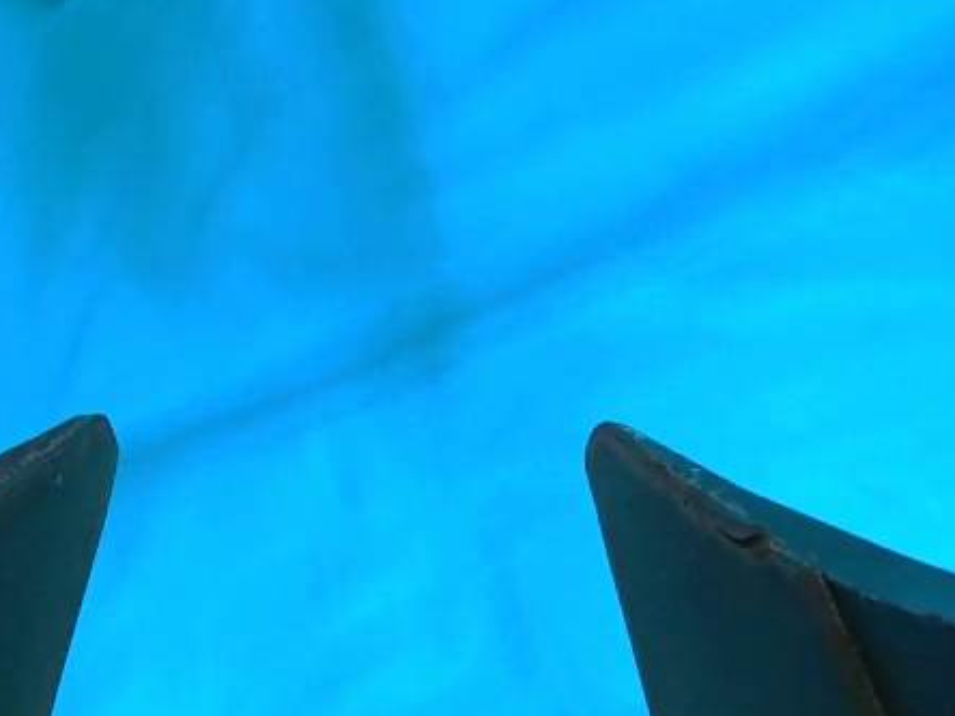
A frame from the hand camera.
[request] fingers to the cloth at (478, 132) how far
(in cm)
[reply] 9.3
